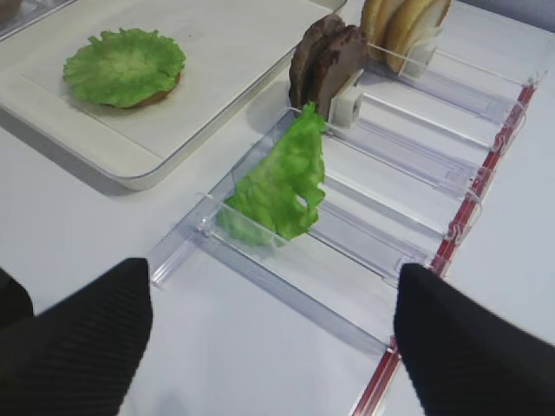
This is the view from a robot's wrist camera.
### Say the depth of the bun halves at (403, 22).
387 millimetres

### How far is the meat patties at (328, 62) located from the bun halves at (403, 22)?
106 millimetres

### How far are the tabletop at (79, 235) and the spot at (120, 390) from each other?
260 millimetres

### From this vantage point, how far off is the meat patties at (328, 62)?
333 millimetres

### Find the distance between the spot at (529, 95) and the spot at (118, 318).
473 millimetres

